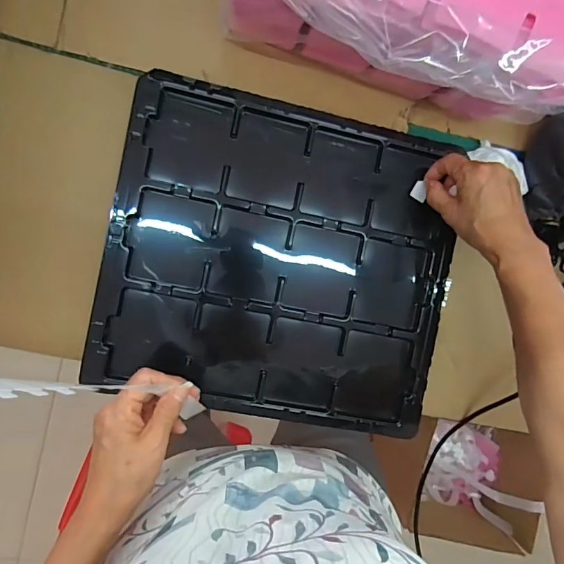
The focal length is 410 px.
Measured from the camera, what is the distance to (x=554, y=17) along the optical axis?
336 mm

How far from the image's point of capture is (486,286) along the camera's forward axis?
49.4cm

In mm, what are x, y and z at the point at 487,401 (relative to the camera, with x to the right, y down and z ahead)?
(251, 146, 503)

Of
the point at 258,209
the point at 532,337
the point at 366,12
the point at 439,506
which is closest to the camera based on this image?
the point at 366,12

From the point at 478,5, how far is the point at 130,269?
1.285 feet

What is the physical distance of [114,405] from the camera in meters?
0.351

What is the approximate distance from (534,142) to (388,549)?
46.7 centimetres

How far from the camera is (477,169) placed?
39.6 centimetres

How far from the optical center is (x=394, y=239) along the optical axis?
46.9 centimetres

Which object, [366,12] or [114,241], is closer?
[366,12]

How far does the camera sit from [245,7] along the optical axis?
373 mm

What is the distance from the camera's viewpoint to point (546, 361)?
355 millimetres

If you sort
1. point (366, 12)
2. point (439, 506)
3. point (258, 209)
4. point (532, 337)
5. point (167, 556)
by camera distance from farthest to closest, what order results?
point (439, 506)
point (258, 209)
point (532, 337)
point (366, 12)
point (167, 556)

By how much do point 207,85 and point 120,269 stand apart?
211 mm

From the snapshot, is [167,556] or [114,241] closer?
[167,556]

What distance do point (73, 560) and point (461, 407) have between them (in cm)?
43.4

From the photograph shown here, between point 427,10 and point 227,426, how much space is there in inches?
42.88

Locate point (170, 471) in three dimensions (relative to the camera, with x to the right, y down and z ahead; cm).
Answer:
(-12.4, 21.0, 46.4)

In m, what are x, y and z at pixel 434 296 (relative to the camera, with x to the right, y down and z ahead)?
(0.175, 0.017, 0.473)

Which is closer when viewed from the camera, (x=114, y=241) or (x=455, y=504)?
(x=114, y=241)

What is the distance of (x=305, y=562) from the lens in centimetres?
23.5

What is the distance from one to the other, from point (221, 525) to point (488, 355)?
0.371 m

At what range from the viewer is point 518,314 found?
0.383 meters
